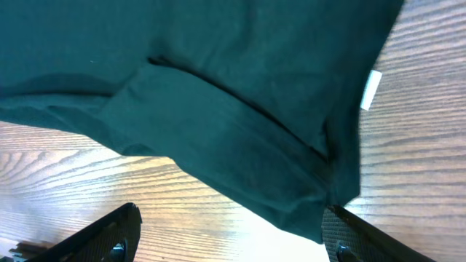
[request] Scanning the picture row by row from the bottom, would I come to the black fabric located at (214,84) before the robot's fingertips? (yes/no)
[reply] No.
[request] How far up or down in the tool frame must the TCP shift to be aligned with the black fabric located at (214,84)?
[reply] Up 26 millimetres.
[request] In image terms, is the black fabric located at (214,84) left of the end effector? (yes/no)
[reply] Yes.
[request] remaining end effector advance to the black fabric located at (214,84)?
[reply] 118 millimetres.
